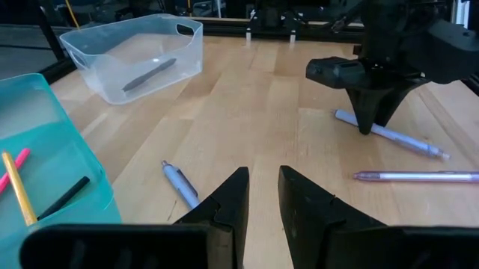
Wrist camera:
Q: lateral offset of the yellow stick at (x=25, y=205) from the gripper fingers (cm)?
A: The off-center distance of the yellow stick at (x=25, y=205) from the gripper centerline is 20.2 centimeters left.
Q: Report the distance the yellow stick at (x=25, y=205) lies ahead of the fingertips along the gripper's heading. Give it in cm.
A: Only counting the approach direction, the yellow stick at (x=25, y=205) is forward of the fingertip plane by 8.2 centimeters.
